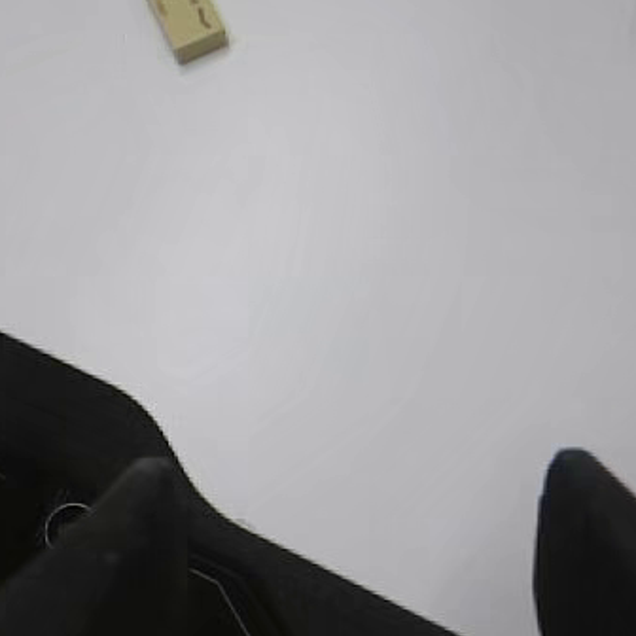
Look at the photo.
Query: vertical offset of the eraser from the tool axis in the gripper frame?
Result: 1.5 inches up
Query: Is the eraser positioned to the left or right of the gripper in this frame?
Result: left
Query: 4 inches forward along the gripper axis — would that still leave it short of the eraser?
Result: yes
